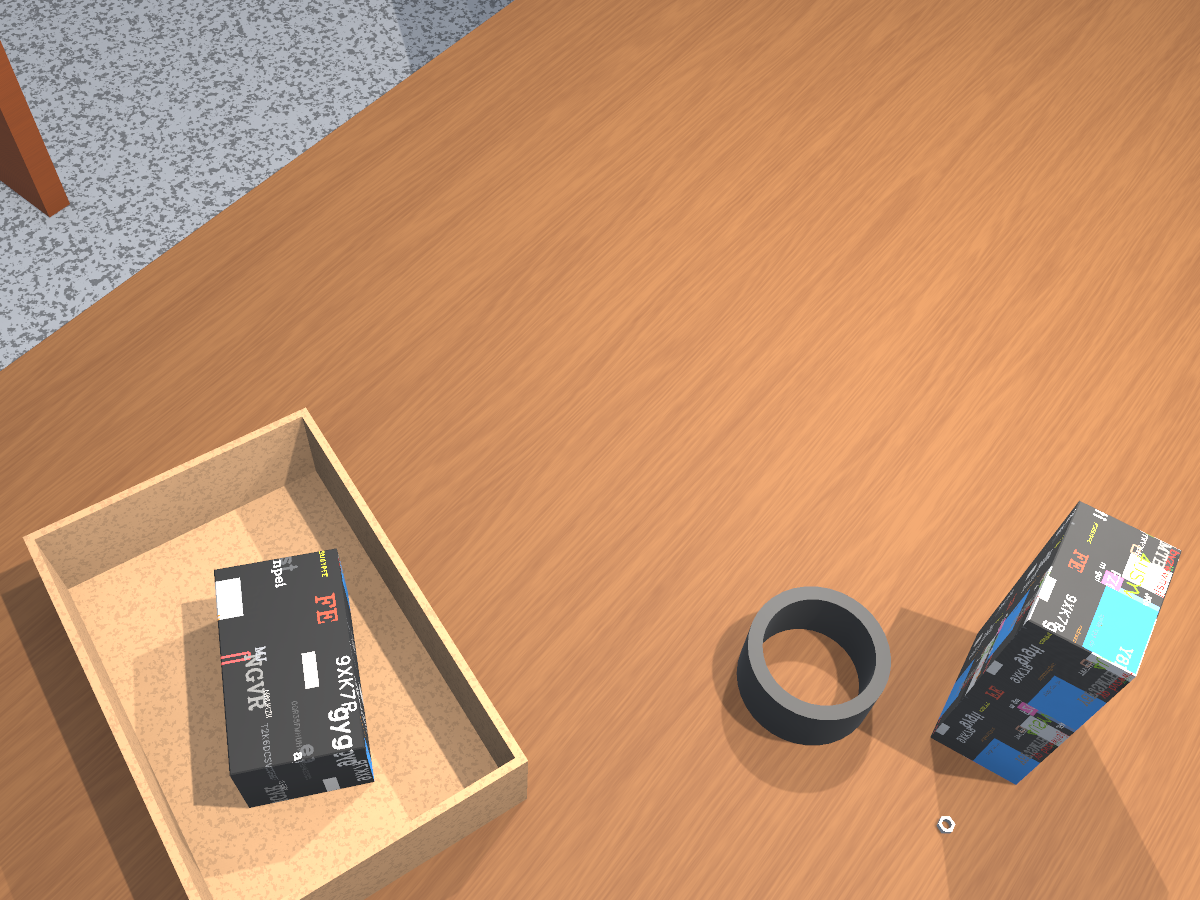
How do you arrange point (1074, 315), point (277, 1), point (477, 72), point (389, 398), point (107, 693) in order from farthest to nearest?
point (277, 1) > point (477, 72) > point (1074, 315) > point (389, 398) > point (107, 693)

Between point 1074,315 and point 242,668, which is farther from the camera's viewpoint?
point 1074,315

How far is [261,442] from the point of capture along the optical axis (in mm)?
850

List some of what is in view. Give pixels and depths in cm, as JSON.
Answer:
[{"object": "box", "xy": [1058, 643], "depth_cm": 67.5}]

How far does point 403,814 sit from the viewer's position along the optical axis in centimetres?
78.0

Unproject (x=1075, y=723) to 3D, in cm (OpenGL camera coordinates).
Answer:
(28.3, -16.3, -72.5)

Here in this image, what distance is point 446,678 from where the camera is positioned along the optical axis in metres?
0.821

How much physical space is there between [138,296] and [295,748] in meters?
0.449

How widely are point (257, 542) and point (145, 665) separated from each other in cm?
11.4

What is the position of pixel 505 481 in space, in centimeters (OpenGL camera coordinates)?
(-7.2, -2.4, -92.3)

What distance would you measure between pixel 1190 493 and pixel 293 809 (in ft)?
2.325

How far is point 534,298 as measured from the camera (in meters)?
1.022

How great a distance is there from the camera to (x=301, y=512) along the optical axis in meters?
0.894

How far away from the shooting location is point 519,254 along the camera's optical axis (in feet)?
3.436

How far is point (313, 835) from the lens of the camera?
2.524 feet

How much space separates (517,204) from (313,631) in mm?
465

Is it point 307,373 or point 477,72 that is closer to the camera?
point 307,373

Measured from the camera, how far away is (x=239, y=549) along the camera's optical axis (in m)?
0.875
